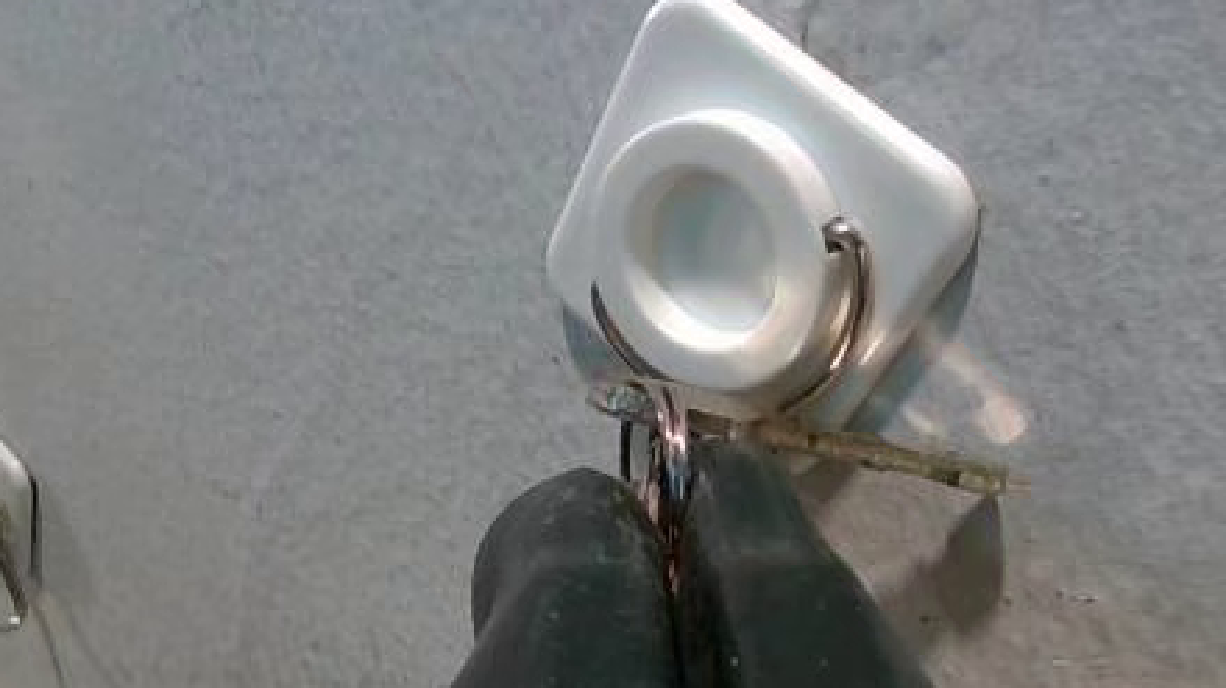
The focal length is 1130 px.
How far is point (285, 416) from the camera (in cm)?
19.8
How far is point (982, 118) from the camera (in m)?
0.106
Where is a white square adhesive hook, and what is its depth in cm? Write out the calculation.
Location: (759, 238)
Endpoints: (598, 125), (908, 339)
Size in pixels = √((908 - 598)² + (339 - 125)²) = 377 px
Real size ≈ 4.3 cm
Distance from the camera = focal length · real size / size in pixels = 1130 · 4.3 / 377 = 12.9 cm
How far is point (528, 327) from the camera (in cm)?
15.3
